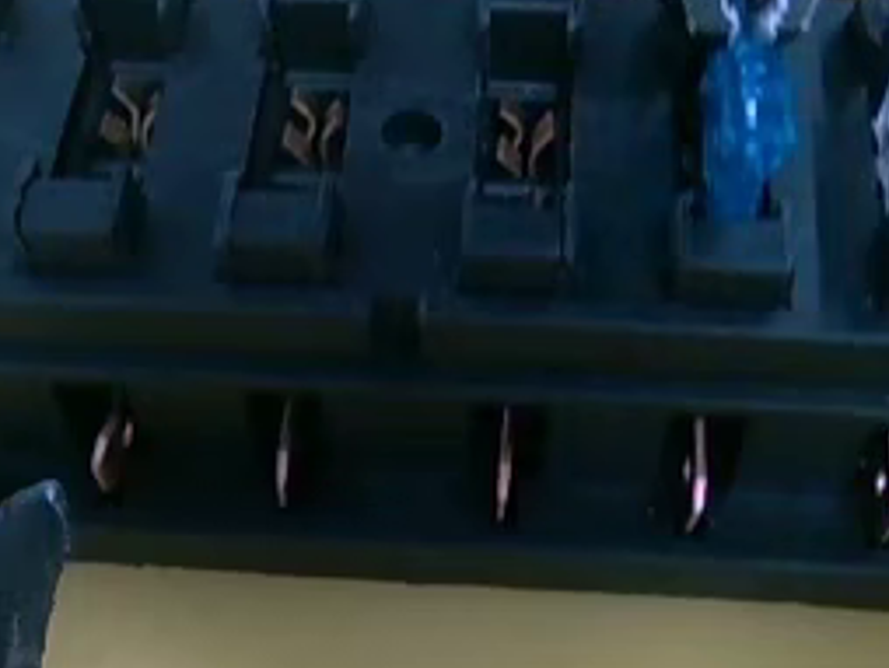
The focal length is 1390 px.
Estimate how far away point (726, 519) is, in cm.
10.9
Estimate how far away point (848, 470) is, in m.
0.107
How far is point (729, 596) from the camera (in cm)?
11.5
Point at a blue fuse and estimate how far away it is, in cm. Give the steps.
Pixel: (750, 134)
Edges: (749, 36), (749, 218)
Size in the image = 218 - 36 = 182 px
Real size ≈ 1.3 cm
Distance from the camera = focal length * real size / size in the image = 1390 * 1.3 / 182 = 9.9 cm
